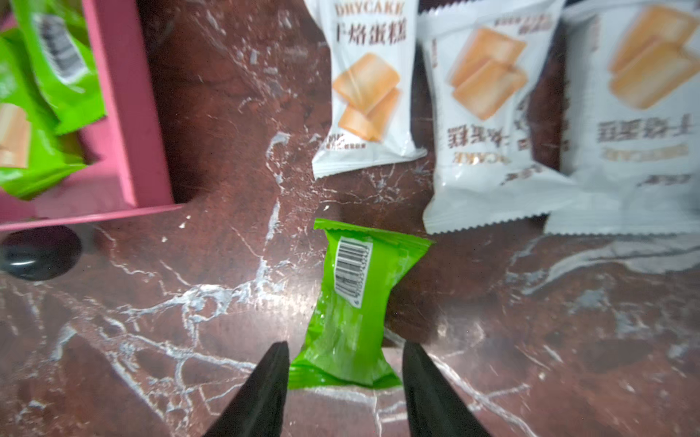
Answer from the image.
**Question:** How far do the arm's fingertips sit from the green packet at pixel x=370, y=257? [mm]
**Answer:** 37 mm, roughly.

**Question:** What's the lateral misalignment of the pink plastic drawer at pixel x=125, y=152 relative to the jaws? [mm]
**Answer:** Around 95 mm to the left.

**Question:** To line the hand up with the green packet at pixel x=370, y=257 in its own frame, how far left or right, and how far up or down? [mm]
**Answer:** Move the gripper 10 mm to the right and 27 mm up.

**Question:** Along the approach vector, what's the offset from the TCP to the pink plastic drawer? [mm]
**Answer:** 42 mm in the pointing direction.

